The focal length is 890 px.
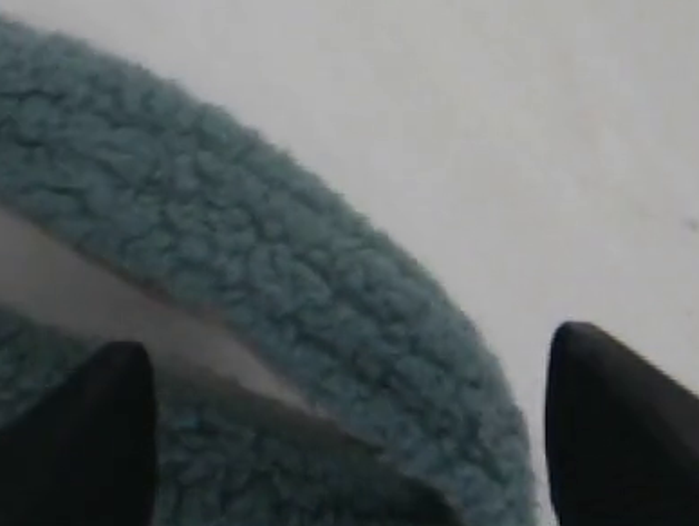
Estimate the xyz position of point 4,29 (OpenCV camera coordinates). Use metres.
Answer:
(-0.054, -0.036, 0.135)

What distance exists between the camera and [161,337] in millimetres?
170

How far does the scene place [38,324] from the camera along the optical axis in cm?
16.0

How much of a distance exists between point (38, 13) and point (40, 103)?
0.101 feet

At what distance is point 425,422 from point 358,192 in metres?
0.049

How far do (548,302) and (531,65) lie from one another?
5.2 cm

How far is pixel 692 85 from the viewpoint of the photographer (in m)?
0.209

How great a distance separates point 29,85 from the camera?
0.135 meters

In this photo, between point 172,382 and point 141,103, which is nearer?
point 141,103

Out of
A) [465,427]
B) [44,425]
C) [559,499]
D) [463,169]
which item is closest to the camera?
[44,425]

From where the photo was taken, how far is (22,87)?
0.441 ft

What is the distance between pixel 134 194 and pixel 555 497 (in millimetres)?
77

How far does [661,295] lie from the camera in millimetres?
211

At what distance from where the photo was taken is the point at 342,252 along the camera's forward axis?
15.1 cm

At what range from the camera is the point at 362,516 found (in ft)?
0.570

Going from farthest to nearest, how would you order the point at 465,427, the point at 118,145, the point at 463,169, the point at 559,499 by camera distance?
the point at 463,169, the point at 465,427, the point at 118,145, the point at 559,499

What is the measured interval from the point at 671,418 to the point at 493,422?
7.1cm

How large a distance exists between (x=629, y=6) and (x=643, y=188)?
4.1 centimetres

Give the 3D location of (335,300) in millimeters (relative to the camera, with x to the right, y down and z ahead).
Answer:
(-2, 6, 151)

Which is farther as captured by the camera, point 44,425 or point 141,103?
point 141,103

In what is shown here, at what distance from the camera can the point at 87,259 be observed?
0.537 ft

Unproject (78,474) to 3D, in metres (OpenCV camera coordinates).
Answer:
(-0.027, 0.021, 0.091)

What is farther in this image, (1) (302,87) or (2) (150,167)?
(1) (302,87)
